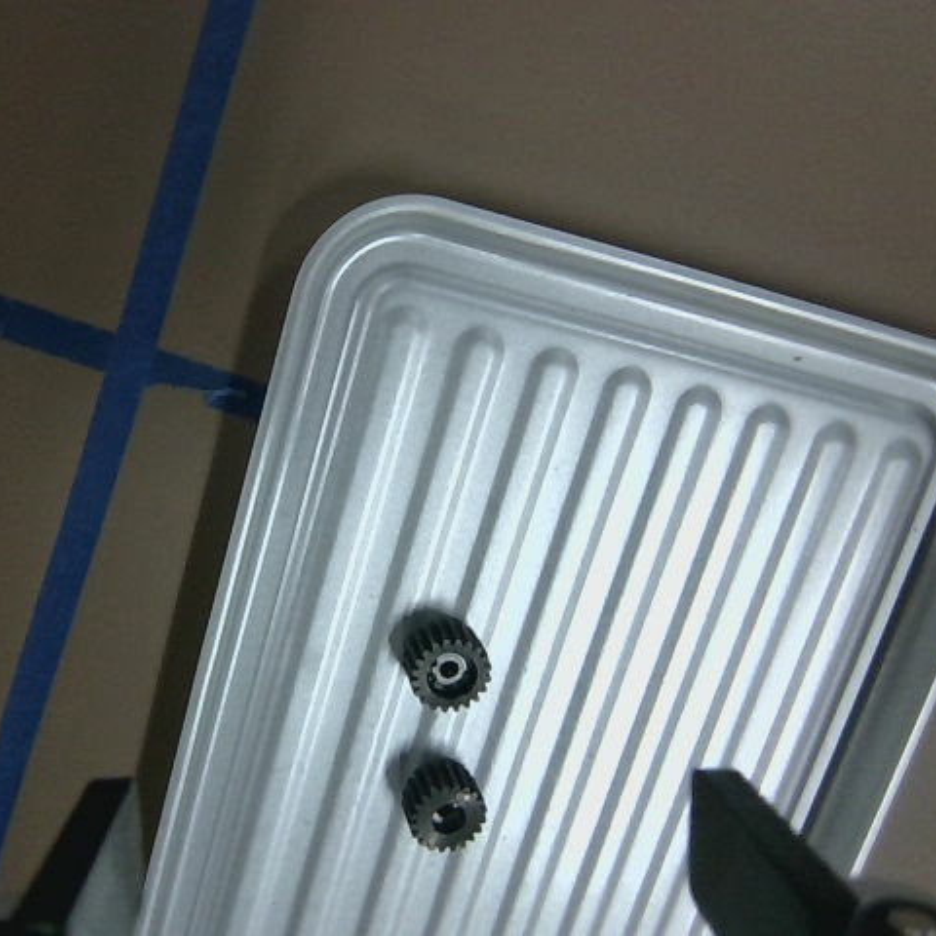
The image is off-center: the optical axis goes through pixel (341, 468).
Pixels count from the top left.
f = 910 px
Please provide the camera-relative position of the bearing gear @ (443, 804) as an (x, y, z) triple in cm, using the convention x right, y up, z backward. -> (2.7, -9.0, -24.2)
